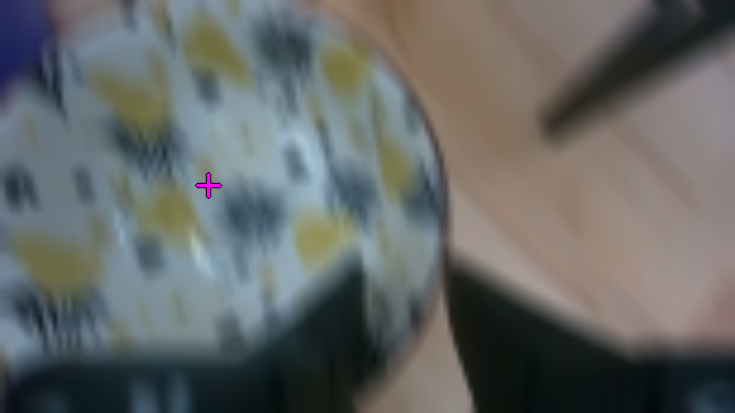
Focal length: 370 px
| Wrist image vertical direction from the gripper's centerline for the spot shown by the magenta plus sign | up |
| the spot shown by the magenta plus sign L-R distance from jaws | left by 2.7 inches |
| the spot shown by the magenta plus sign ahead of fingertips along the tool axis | 1.2 inches |
